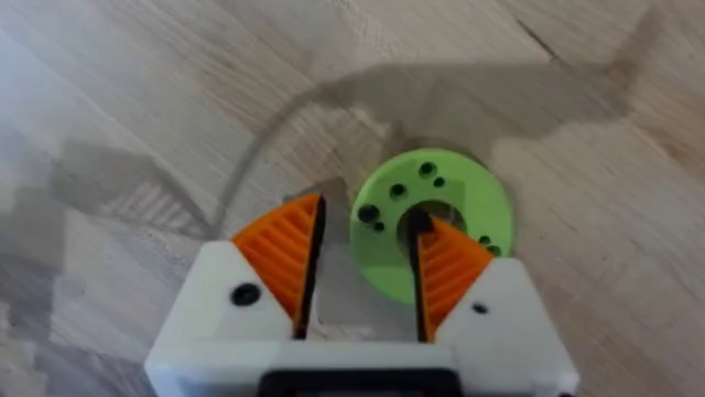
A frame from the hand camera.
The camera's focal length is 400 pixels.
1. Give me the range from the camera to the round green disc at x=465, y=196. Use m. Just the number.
0.209
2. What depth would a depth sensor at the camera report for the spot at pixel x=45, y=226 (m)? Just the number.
0.253
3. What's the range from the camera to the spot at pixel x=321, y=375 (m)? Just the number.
0.105
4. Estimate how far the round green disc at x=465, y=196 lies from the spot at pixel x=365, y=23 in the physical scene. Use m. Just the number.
0.105
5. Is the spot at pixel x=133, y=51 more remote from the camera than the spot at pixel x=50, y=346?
no
